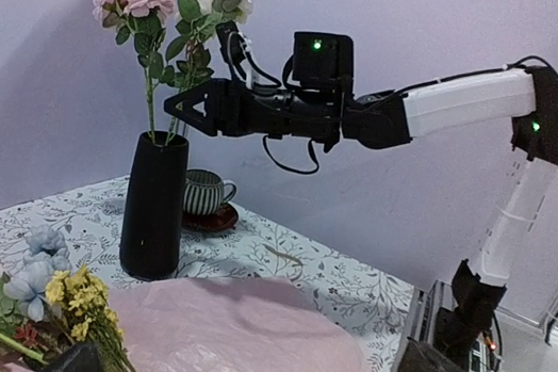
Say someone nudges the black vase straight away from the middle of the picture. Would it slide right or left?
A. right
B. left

B

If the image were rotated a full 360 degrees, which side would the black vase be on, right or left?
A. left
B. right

A

